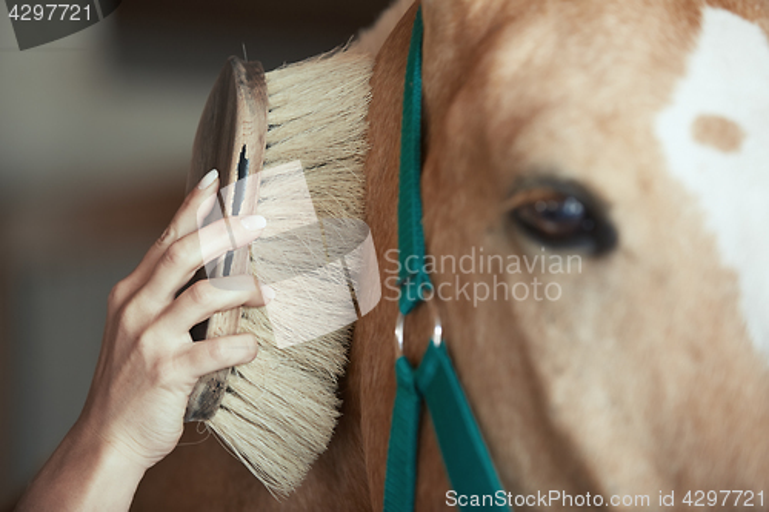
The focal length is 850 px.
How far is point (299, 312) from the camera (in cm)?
48.5
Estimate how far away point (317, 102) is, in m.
0.504
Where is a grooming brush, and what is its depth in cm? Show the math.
Pixel: (292, 254)
Opposite edges: (274, 491), (299, 63)
Span in pixels = sqrt((299 - 274)^2 + (491 - 63)^2) = 429 px
True span: about 24.7 cm
Distance = focal length * true span / span in pixels = 850 * 24.7 / 429 = 48.9 cm
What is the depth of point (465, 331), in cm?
38.4
